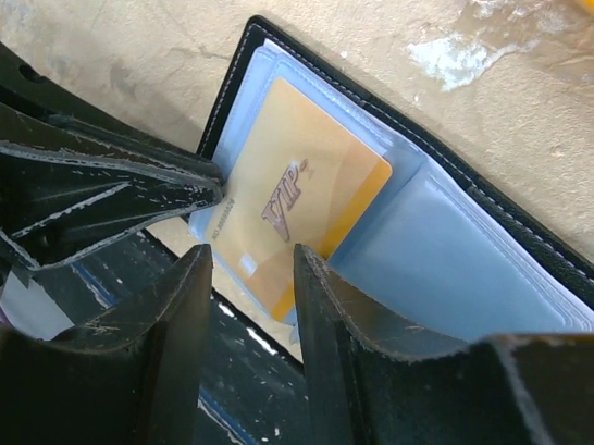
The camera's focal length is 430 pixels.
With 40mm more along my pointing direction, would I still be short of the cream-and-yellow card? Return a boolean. false
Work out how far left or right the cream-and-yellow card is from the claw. 20mm right
